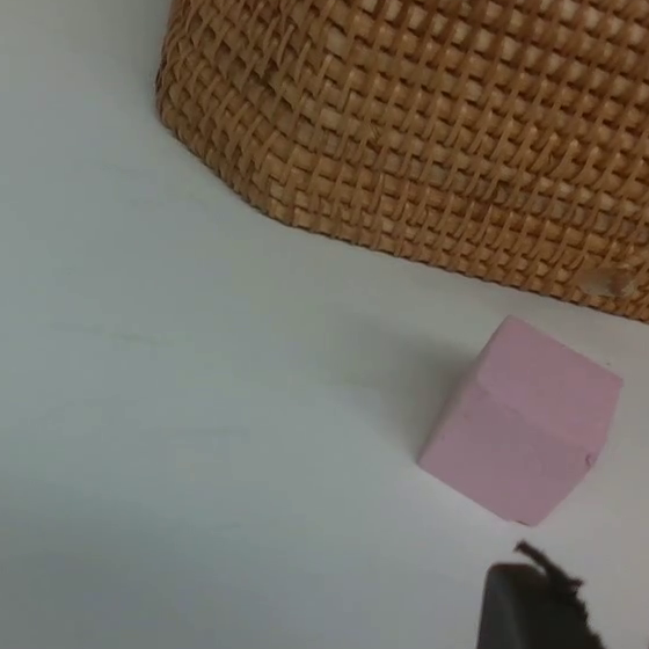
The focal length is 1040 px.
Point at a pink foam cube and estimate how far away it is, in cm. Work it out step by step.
Location: (526, 420)
Endpoints: (480, 502), (573, 350)
Size in the image = √((573 − 480)² + (502 − 350)²) = 178 px
True size ≈ 4.6 cm
Distance from the camera = focal length × true size ÷ size in the image = 1040 × 4.6 ÷ 178 = 26.9 cm
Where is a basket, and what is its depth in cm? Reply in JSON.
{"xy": [553, 118], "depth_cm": 30.0}
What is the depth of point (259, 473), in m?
0.259
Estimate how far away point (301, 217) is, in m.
0.329
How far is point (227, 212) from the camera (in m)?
0.327
